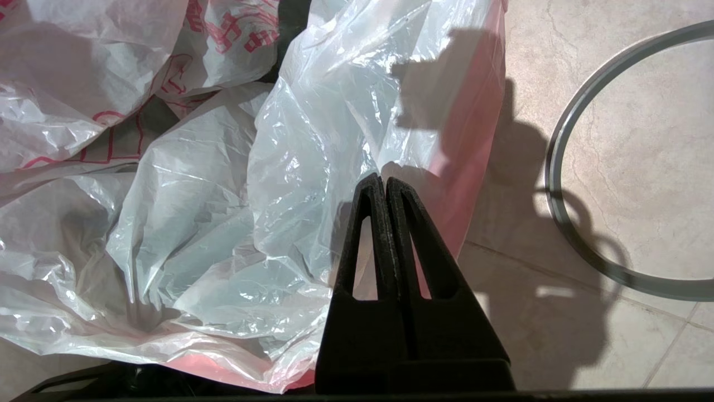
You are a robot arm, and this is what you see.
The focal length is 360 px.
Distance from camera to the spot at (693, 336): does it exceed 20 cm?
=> yes
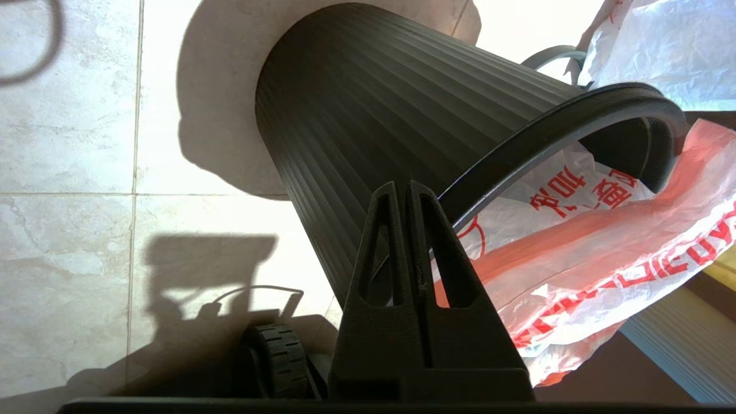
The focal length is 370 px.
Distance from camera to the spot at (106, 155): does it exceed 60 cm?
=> no
